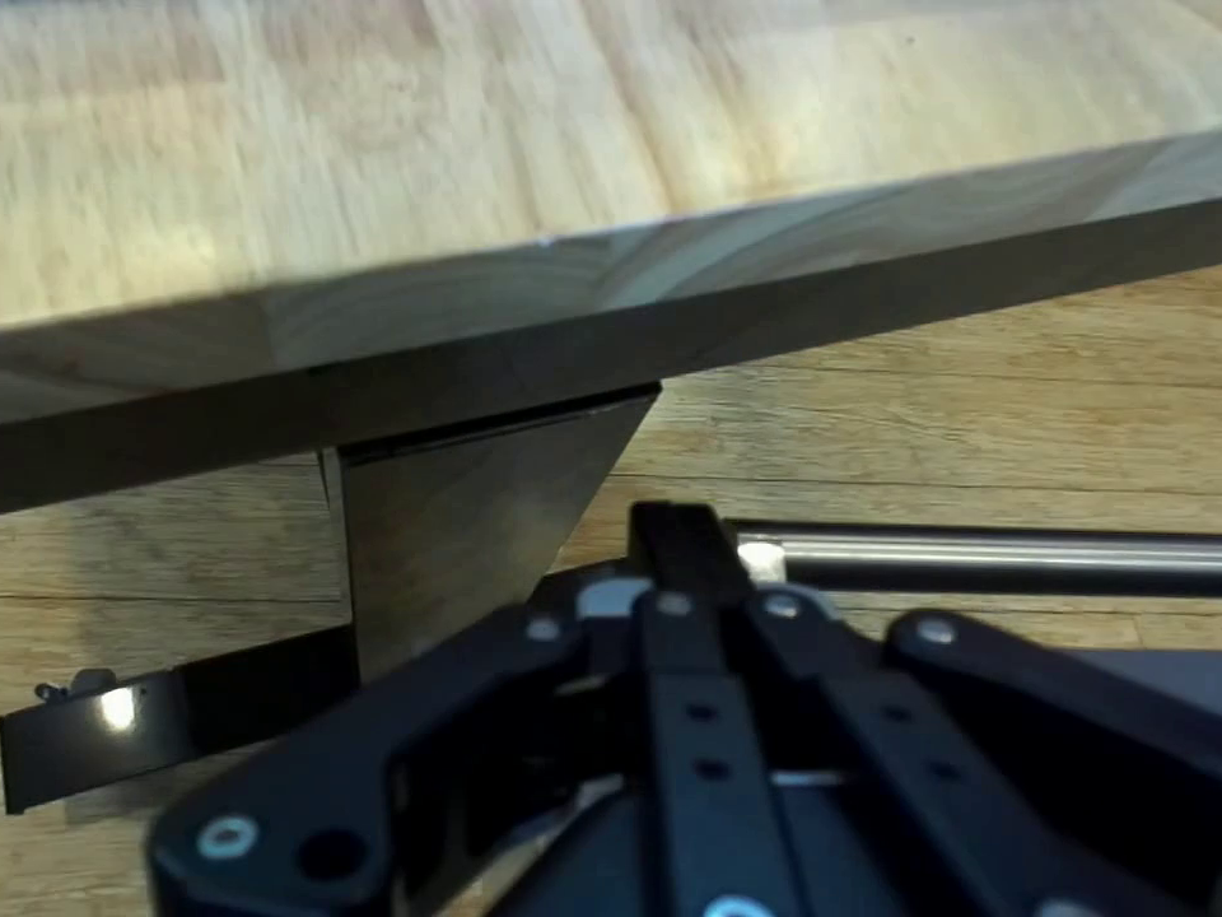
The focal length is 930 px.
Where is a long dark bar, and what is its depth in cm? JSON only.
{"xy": [885, 558], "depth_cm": 21.5}
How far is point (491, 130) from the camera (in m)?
0.164
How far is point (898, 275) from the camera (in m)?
0.218
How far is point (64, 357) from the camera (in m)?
0.149
